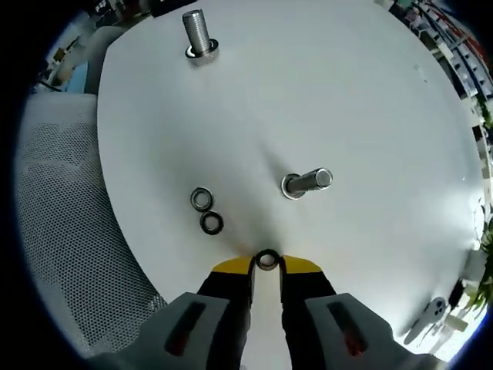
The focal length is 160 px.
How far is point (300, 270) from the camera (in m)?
0.08
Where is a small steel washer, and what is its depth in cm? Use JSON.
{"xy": [201, 190], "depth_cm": 12.3}
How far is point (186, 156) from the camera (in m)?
0.12
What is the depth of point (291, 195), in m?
0.12
